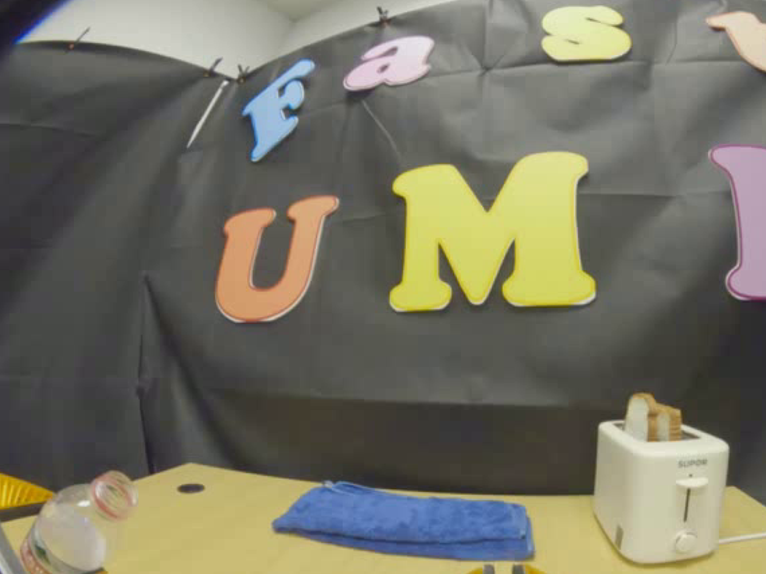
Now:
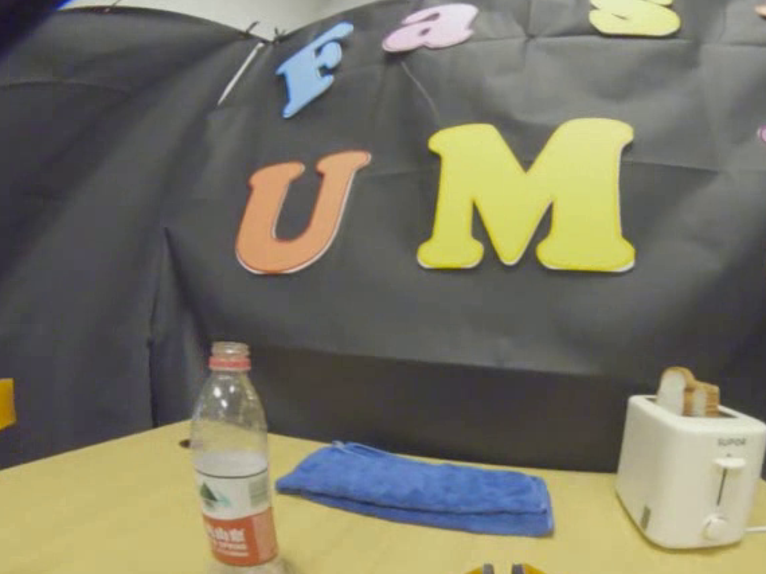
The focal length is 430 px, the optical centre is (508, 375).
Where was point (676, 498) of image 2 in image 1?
[646, 517]
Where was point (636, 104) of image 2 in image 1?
[590, 133]
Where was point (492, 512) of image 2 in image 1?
[475, 541]
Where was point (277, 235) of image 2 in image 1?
[254, 284]
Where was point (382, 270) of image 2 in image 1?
[357, 315]
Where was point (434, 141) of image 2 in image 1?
[398, 184]
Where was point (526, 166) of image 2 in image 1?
[487, 205]
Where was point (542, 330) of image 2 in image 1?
[512, 364]
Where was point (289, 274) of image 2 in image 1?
[269, 322]
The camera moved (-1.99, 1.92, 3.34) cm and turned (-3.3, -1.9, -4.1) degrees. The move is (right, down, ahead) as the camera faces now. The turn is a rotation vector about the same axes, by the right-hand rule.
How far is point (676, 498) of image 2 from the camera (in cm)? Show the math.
Same point in image 1: (646, 517)
Lens distortion: too large to triangulate
Estimated depth ≈ 39.6 cm
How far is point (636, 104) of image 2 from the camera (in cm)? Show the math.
Same point in image 1: (590, 133)
Lens distortion: too large to triangulate
Estimated depth ≈ 57.2 cm
